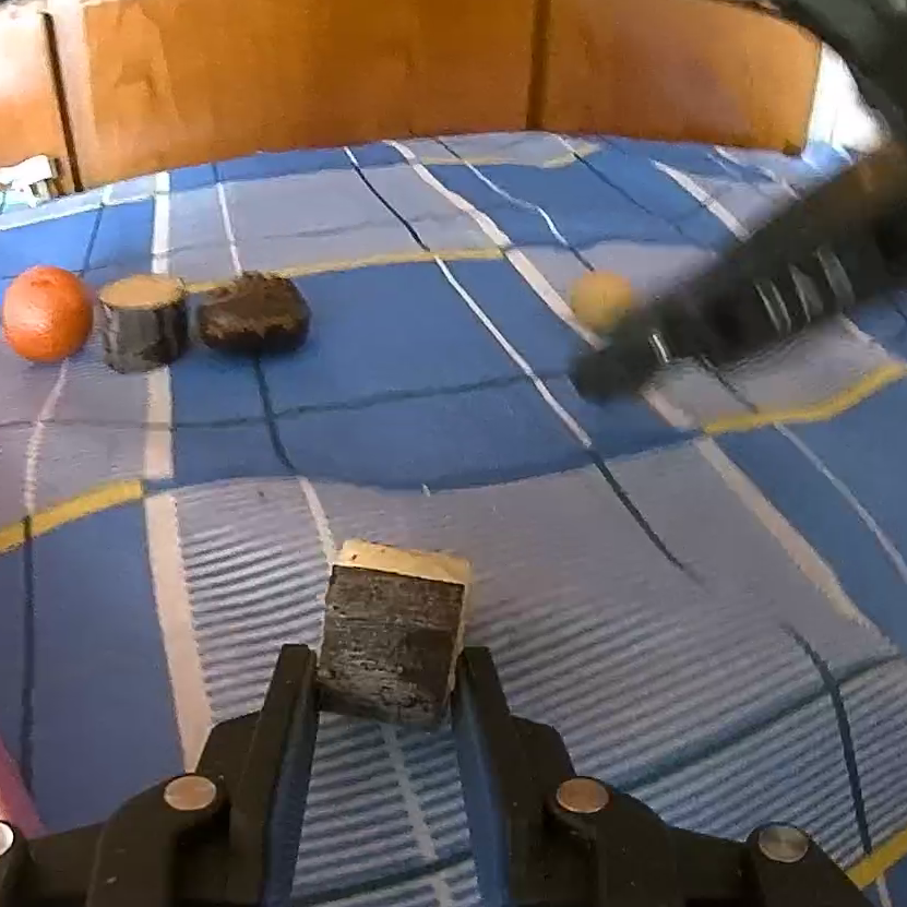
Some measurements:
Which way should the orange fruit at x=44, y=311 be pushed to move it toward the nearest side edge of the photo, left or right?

Left

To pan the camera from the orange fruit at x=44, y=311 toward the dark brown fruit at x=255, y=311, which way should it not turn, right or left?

Left

